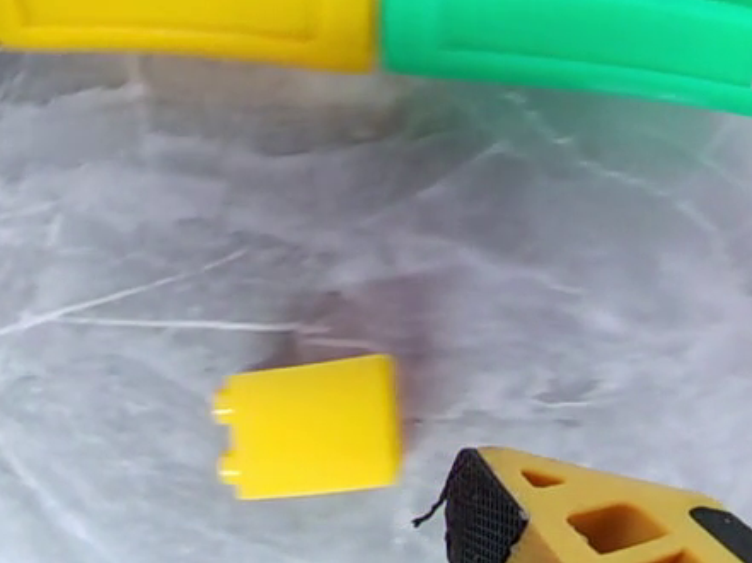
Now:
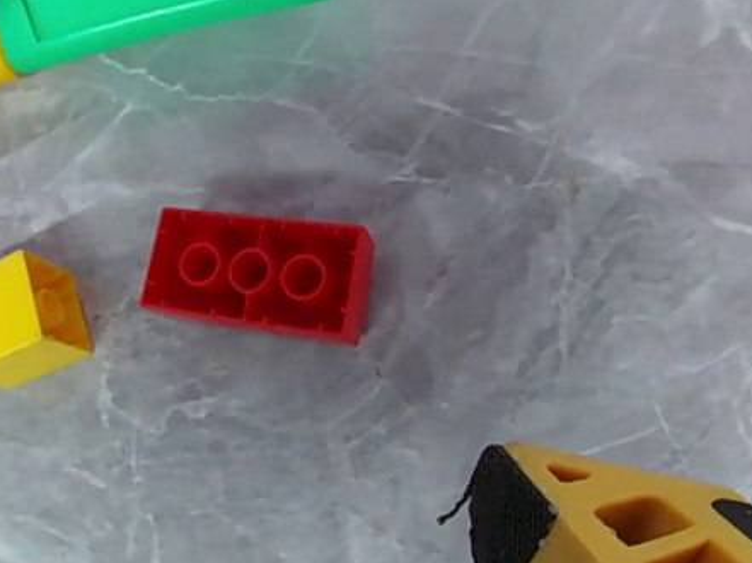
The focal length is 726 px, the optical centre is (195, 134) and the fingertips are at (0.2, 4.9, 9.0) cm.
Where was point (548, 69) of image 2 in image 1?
out of view
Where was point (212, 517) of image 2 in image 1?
out of view
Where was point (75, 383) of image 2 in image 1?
[370, 497]
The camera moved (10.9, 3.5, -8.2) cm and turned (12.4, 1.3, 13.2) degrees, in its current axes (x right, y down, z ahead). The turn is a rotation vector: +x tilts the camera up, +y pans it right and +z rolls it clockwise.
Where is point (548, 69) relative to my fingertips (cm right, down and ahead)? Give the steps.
Same point in image 1: out of view, so can't triangulate
Depth ≈ 21.2 cm
Right of the camera ≈ 11.4 cm
Down from the camera ≈ -2.1 cm
Offset = (right, down, depth) - fingertips = (11.4, -2.1, 21.2) - (0.2, 4.9, 9.0) = (11.2, -7.0, 12.2) cm
Is that point where the fingertips would close? no
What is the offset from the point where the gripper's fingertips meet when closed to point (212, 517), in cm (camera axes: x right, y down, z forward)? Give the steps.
Same point in image 1: out of view, so can't triangulate
Depth ≈ 19.7 cm
Right of the camera ≈ 0.5 cm
Down from the camera ≈ 11.7 cm
Offset = (right, down, depth) - fingertips = (0.5, 11.7, 19.7) - (0.2, 4.9, 9.0) = (0.3, 6.8, 10.7) cm
Is that point where the fingertips would close? no
